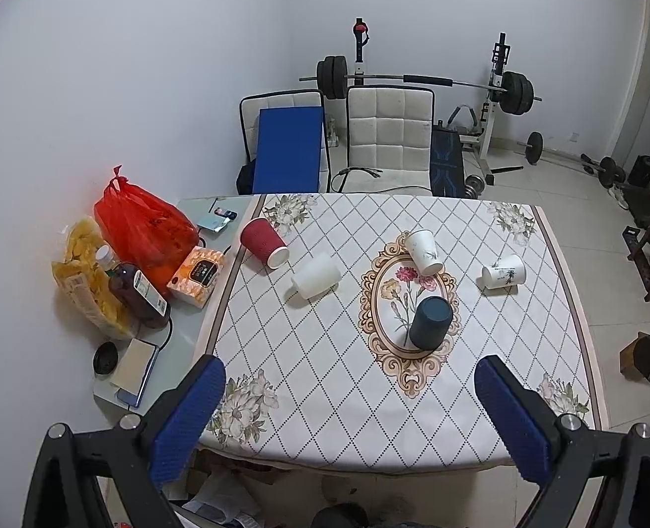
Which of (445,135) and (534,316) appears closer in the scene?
(534,316)

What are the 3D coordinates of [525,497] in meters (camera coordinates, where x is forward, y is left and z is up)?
(0.756, -0.788, -0.957)

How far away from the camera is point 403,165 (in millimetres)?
1439

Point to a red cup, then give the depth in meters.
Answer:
(263,242), 0.708 meters

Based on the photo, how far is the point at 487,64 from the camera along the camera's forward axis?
176.7 cm

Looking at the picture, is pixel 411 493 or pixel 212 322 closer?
pixel 212 322

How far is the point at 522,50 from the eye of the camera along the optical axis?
61.65 inches

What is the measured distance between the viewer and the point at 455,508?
807 mm

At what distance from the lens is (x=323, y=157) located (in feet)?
4.666

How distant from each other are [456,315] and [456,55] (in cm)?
220.4

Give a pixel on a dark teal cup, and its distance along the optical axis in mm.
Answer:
(430, 323), 496 mm

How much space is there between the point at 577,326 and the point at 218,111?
4.804ft

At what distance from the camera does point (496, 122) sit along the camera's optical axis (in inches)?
84.83

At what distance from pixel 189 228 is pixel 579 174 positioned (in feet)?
10.423

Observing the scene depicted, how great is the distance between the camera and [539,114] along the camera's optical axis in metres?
1.965

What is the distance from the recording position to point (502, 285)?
60.5 centimetres

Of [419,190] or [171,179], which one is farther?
[419,190]

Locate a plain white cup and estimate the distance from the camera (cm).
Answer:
(315, 275), 64.2 cm

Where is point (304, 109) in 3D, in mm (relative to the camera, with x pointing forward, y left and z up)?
(1262, 104, 699)

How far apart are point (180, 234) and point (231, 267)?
165 mm
